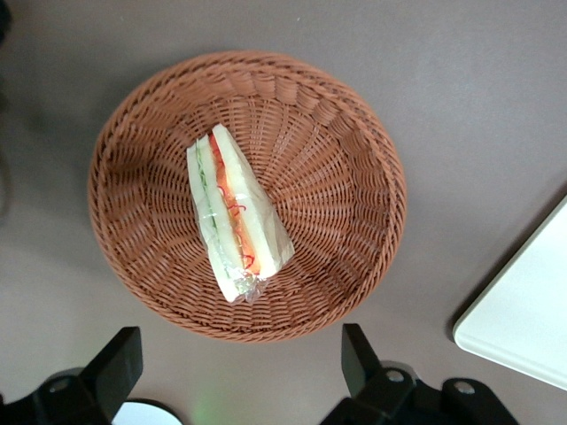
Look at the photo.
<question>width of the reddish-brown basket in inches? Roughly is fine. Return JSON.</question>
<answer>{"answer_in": 11}</answer>
